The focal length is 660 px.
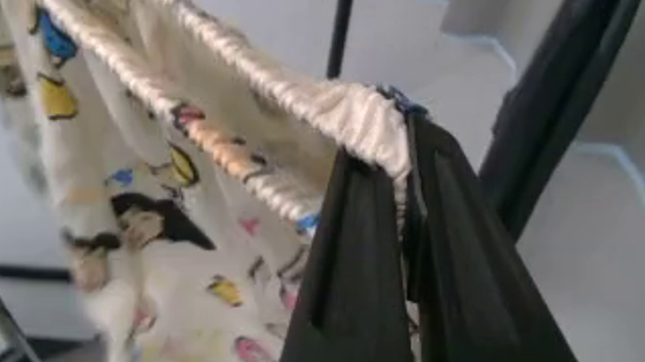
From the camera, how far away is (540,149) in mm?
567

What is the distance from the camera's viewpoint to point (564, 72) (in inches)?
20.27

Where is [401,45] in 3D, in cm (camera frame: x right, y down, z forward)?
(19.4, -33.0, 159.3)

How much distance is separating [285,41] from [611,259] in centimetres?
85.6

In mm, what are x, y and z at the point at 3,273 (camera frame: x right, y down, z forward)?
(-541, 156, 1134)

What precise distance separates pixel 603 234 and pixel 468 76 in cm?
48.1

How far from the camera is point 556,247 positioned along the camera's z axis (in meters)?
1.303

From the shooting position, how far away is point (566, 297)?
48.65 inches

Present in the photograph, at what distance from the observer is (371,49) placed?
157.6cm

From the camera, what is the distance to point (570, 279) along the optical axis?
1.262 metres

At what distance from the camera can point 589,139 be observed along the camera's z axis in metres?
1.452

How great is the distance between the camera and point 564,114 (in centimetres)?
53.4

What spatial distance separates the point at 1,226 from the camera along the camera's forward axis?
119.3cm

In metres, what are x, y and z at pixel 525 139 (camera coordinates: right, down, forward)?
(0.178, -0.037, 0.571)
